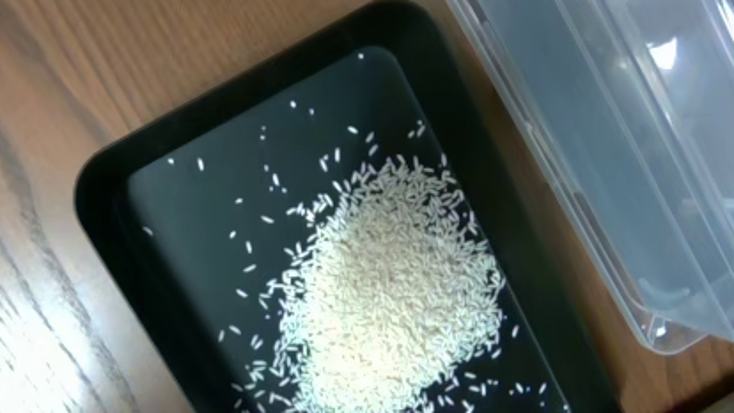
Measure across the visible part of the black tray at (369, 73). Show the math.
True size ≈ 19.8 cm
Edges: (195, 408), (529, 225)
Size in the image = √((529 - 195)² + (408 - 225)²) = 381 px
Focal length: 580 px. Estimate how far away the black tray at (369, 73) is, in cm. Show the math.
Depth = focal length × true size / size in the image = 580 × 19.8 / 381 = 30.1 cm
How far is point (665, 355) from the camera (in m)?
0.336
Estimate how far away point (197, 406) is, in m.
0.297
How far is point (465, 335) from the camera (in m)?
0.319
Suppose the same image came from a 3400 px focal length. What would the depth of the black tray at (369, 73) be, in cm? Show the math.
Depth = focal length × true size / size in the image = 3400 × 19.8 / 381 = 176.7 cm
